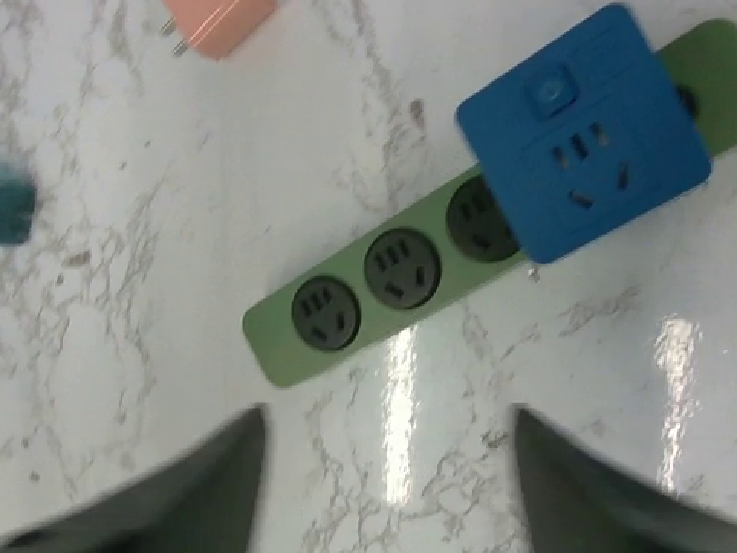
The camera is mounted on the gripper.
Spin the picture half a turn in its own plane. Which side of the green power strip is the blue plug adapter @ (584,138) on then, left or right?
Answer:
Right
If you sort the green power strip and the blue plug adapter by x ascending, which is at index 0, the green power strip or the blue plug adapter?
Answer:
The blue plug adapter
